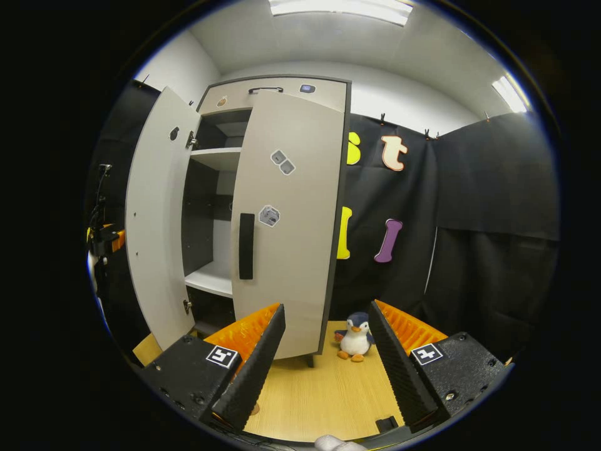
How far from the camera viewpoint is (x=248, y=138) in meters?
0.397

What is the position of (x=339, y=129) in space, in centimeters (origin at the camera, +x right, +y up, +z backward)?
(9.4, 29.0, -43.0)

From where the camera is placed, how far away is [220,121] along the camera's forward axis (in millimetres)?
500

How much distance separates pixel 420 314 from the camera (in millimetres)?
963

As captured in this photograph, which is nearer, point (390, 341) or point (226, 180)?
point (390, 341)

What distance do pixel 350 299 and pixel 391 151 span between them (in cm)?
101.3

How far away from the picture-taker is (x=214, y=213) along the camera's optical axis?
68.8 cm

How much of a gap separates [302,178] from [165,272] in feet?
1.561

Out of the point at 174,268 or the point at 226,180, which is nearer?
the point at 174,268

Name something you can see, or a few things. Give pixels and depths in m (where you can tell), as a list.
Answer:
- toy penguin (354, 337): 0.533 m
- wooden table (321, 401)
- black handle (246, 245): 0.395 m

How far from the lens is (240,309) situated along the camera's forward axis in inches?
16.48

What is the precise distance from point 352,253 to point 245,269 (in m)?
0.695

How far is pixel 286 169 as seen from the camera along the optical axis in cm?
43.2

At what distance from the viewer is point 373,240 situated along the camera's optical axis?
3.178 ft

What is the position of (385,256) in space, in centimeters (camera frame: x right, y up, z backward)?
(47.4, -19.3, -97.8)

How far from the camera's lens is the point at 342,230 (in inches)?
37.62

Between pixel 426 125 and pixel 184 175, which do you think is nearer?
pixel 184 175

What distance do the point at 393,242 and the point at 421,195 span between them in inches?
14.93
